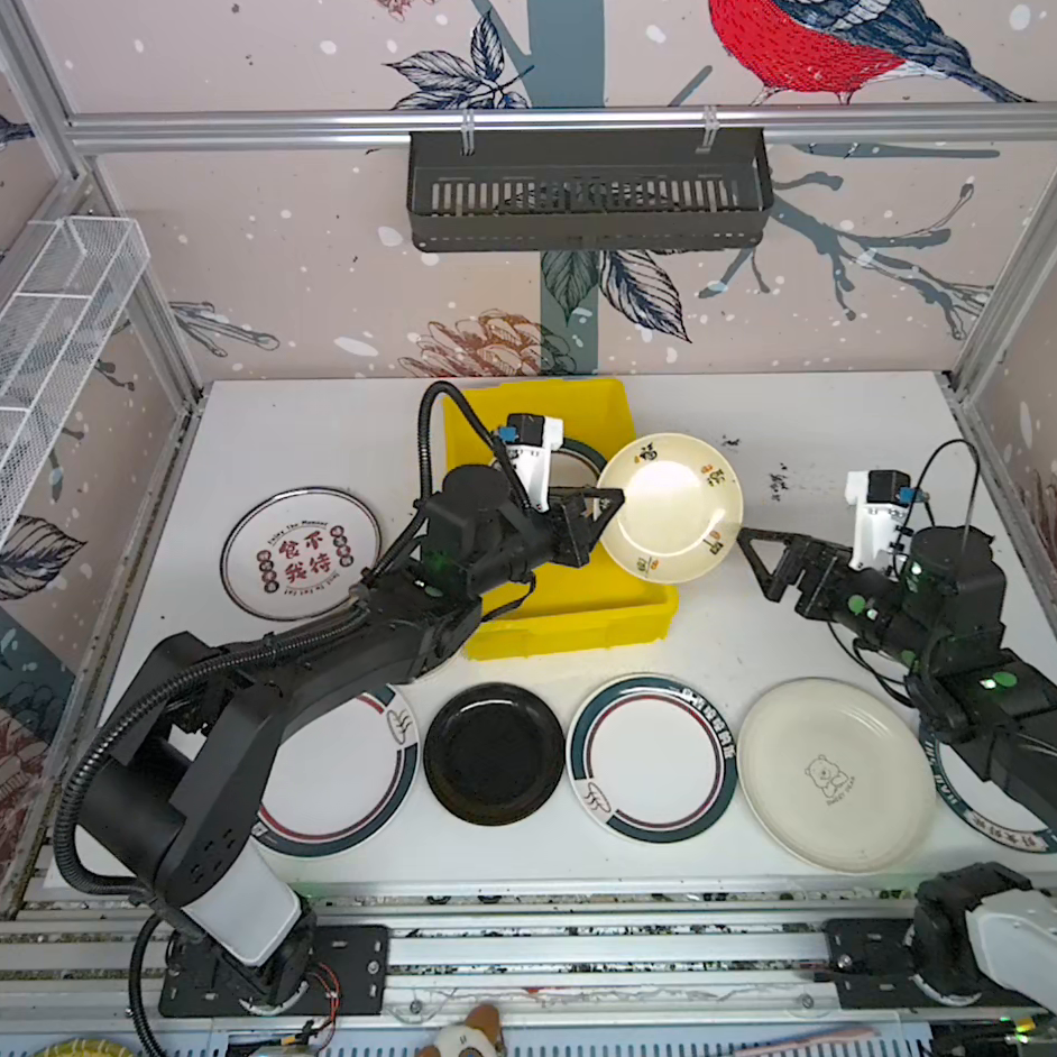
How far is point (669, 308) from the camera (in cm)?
121.4
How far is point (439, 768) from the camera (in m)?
0.85
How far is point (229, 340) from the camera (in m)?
1.24
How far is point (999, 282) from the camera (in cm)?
115.7
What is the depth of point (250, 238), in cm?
111.0
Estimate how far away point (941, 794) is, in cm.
83.3
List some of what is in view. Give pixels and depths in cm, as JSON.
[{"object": "large cream plate", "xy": [837, 770], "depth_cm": 86.3}, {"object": "black hanging wire basket", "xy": [505, 189], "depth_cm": 97.6}, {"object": "black round plate", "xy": [494, 753], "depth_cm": 86.5}, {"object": "white plate green rim", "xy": [651, 757], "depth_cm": 86.5}]
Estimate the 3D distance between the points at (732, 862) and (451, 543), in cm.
44.9
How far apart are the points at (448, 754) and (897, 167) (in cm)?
89.4
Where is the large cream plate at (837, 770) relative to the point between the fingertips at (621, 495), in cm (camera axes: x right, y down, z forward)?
23.2, 29.2, 3.0
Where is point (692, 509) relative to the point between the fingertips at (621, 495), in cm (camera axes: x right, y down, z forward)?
7.4, 1.5, 0.1
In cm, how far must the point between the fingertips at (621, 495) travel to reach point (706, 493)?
8.9
